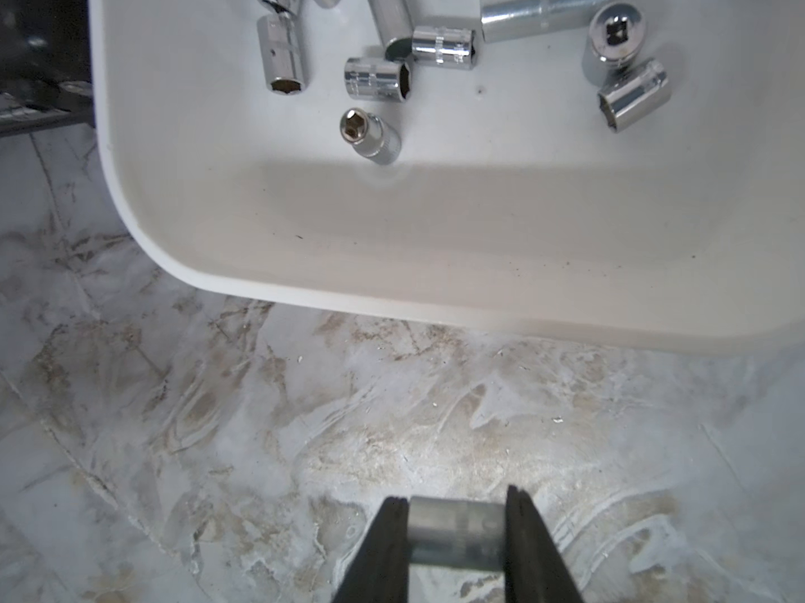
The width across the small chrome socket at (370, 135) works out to 1.6 cm.
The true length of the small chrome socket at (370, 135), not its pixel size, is 2.8 cm.
